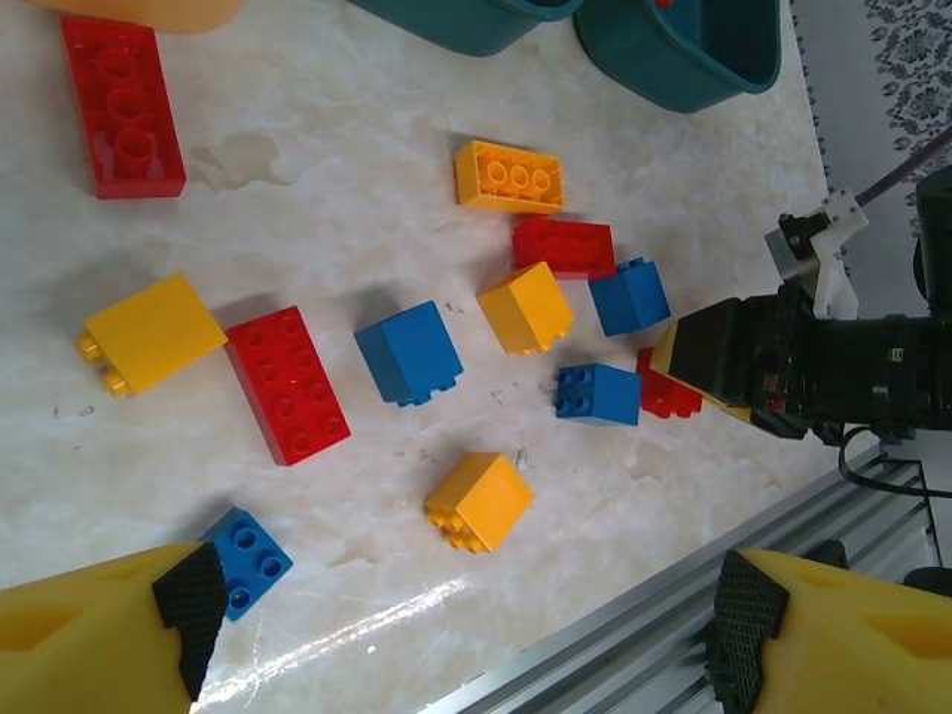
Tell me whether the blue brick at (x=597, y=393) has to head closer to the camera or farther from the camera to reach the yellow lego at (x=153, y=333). Closer.
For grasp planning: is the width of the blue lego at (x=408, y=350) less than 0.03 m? No.
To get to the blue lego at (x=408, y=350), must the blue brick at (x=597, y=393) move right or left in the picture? Left.
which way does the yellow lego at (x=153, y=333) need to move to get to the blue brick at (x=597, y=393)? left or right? Right.
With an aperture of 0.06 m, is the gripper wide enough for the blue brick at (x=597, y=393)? Yes.
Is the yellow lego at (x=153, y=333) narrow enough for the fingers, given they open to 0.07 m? Yes.
